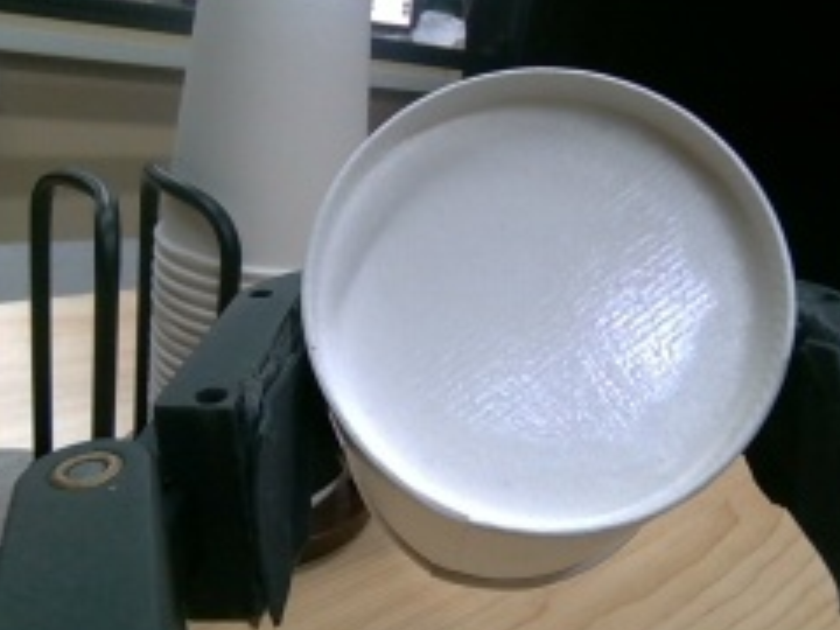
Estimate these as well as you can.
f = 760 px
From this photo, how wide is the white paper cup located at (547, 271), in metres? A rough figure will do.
0.06
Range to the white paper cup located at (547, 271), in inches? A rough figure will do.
4
